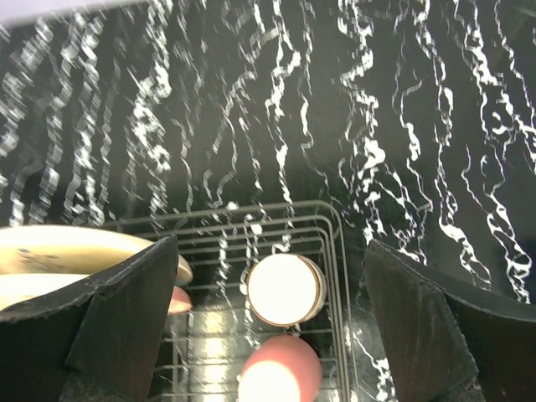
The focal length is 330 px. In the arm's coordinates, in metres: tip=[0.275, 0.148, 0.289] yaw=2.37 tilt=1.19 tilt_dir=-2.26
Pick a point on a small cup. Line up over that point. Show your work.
Small cup: pixel (286, 282)
Spot straight below the gripper: (305, 279)
Offset right in the image: about -0.018 m
Offset up in the image: about -0.003 m
Image right, in the arm's axes = (cos(yaw), sin(yaw)) = (cos(2.37), sin(2.37)) = (-0.717, 0.697)
Image up, in the arm's axes = (-sin(yaw), cos(yaw)) = (-0.697, -0.717)
Move = offset right * image right + offset up * image up = -0.018 * (-0.717, 0.697) + (-0.003) * (-0.697, -0.717) = (0.015, -0.010) m
Target = tip + move = (0.275, 0.148) + (0.015, -0.010) = (0.290, 0.138) m
Length of the move = sqrt(0.015^2 + (-0.010)^2) = 0.018 m
Lined up to begin with (within 0.02 m)? 0.018 < 0.02, so yes
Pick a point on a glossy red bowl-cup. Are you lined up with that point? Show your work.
Glossy red bowl-cup: pixel (281, 372)
Spot straight below the gripper: (305, 279)
Offset right in the image: about -0.021 m
Offset up in the image: about -0.076 m
Image right, in the arm's axes = (cos(yaw), sin(yaw)) = (cos(2.37), sin(2.37)) = (-0.717, 0.697)
Image up, in the arm's axes = (-sin(yaw), cos(yaw)) = (-0.697, -0.717)
Move = offset right * image right + offset up * image up = -0.021 * (-0.717, 0.697) + (-0.076) * (-0.697, -0.717) = (0.068, 0.040) m
Target = tip + move = (0.275, 0.148) + (0.068, 0.040) = (0.343, 0.188) m
Length of the move = sqrt(0.068^2 + 0.040^2) = 0.079 m
Lined up (within 0.02 m)? 0.079 >= 0.02, so no
